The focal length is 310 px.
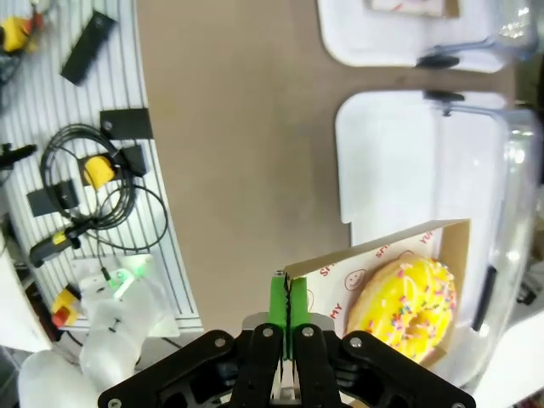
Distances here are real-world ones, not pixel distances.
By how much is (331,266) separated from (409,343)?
0.265ft

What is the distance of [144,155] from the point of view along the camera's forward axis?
0.55 m

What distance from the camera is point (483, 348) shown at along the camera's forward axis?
357 millimetres

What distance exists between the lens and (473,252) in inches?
19.10

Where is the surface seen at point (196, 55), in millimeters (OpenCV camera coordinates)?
(-101, -209, 369)

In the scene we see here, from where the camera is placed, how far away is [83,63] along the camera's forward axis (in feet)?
1.54

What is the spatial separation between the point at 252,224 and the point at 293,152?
124 millimetres

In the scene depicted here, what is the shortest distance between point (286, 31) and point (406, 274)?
1.116 feet

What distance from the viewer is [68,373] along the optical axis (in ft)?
1.10

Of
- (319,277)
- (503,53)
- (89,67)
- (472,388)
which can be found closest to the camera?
(319,277)

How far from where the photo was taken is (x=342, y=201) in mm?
421

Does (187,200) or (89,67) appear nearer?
(187,200)

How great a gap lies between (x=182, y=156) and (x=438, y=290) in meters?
0.36

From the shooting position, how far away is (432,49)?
34.3 centimetres

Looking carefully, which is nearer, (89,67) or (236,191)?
(236,191)

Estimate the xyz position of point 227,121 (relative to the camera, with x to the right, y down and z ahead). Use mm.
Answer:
(-61, -122, 405)

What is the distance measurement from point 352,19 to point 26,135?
2.268 ft

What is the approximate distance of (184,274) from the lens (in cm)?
65.7

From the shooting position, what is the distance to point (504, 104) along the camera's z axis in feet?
1.24

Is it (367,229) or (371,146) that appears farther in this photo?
(367,229)

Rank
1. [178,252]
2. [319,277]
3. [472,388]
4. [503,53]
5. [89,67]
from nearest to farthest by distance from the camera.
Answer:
[319,277] → [503,53] → [89,67] → [178,252] → [472,388]

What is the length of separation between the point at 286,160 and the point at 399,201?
0.18m

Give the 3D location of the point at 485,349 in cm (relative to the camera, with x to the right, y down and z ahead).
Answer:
(32.7, 21.1, 35.8)
